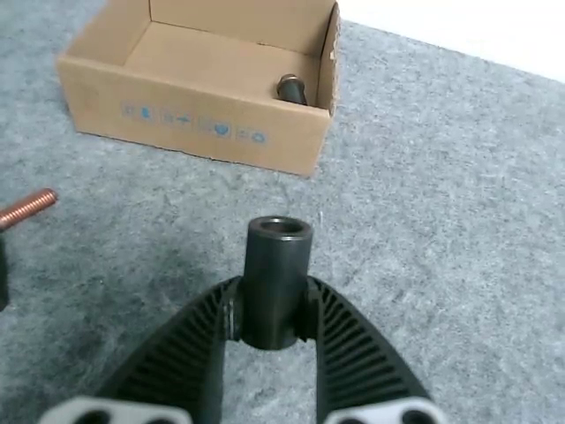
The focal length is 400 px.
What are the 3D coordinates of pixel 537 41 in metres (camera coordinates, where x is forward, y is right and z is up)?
(0.380, 0.234, 0.163)

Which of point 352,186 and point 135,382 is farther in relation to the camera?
point 352,186

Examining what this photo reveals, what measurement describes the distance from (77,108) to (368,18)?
292mm

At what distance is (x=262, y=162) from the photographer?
251 mm

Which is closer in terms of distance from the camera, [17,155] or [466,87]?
[17,155]

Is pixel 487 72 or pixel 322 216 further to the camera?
pixel 487 72

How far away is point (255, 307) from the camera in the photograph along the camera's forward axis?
0.113 m

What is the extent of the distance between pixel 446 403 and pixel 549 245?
13.8cm

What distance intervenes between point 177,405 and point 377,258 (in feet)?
0.553

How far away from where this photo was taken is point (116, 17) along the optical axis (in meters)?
0.269

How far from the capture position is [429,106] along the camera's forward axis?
13.09 inches

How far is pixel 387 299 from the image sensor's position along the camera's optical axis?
0.700 feet

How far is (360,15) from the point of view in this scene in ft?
1.301

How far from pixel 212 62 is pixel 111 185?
0.141 metres

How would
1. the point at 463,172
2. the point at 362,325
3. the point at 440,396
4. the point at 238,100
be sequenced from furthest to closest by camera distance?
1. the point at 463,172
2. the point at 238,100
3. the point at 440,396
4. the point at 362,325

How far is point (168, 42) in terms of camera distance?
1.055ft

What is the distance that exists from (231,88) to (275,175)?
9.0cm

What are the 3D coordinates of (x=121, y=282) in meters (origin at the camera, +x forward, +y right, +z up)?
(0.194, -0.083, -0.034)

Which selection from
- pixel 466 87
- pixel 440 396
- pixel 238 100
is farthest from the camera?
pixel 466 87

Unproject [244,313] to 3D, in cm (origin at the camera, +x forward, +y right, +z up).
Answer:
(11.6, -1.4, -2.9)

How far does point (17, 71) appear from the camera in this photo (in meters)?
0.273

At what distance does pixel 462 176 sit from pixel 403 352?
14.6 cm

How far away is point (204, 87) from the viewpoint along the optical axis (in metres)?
0.215
